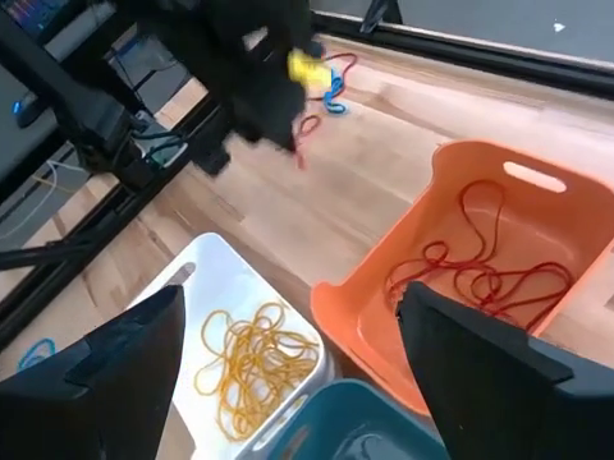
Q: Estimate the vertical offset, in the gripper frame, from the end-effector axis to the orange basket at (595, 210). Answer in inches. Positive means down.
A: +1.4
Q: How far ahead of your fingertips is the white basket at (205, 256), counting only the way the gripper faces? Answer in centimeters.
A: 30.9
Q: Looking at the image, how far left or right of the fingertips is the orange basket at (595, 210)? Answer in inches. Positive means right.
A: +9.1
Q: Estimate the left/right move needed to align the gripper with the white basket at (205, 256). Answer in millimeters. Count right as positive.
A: -68
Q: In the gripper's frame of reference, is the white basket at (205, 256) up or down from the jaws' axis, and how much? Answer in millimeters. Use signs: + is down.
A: +126
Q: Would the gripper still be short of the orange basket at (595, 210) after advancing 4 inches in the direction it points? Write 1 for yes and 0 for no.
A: 1
